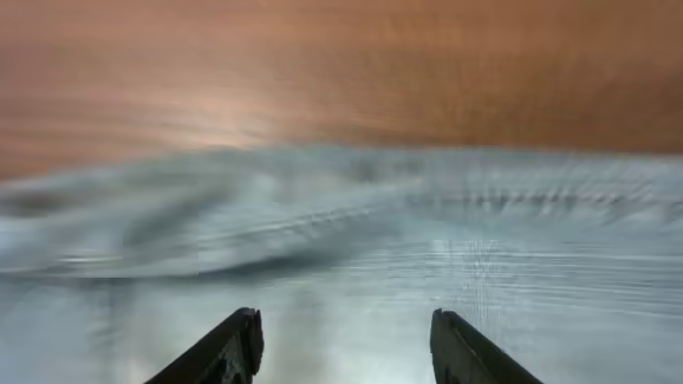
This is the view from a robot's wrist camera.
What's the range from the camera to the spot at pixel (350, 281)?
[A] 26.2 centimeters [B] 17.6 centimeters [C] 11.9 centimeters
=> [B] 17.6 centimeters
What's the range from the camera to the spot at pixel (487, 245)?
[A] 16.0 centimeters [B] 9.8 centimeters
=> [A] 16.0 centimeters
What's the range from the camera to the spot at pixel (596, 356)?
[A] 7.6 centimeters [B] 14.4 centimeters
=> [B] 14.4 centimeters
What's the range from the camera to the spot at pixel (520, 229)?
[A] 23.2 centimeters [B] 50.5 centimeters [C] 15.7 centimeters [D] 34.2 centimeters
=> [C] 15.7 centimeters
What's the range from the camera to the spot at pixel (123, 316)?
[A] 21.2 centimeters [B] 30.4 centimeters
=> [A] 21.2 centimeters
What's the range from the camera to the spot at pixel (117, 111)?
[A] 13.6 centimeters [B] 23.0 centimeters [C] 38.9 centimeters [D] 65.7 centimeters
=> [B] 23.0 centimeters
